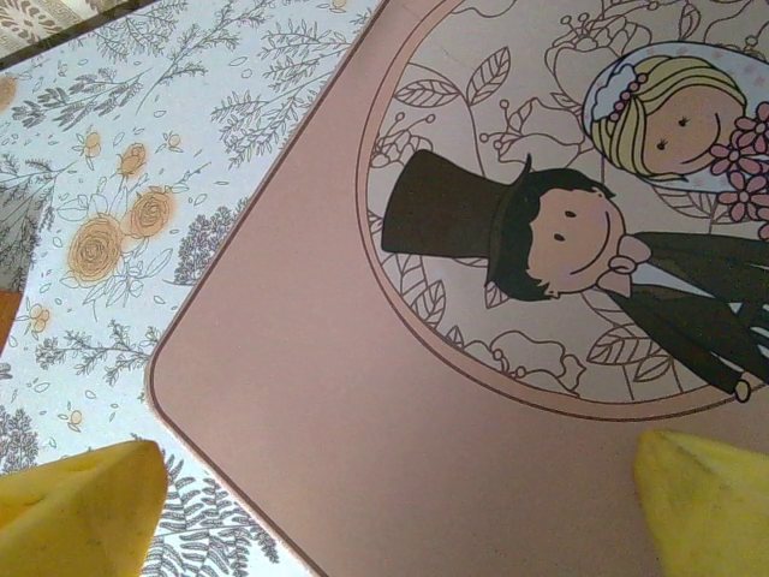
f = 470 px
### Along the approach direction, how far must the gripper still advance to reach the pink box located at [362, 398]? [cm]
2.1 centimeters

### how far sideways is the pink box located at [362, 398] from the tool tip
[cm]
0.8 centimeters left

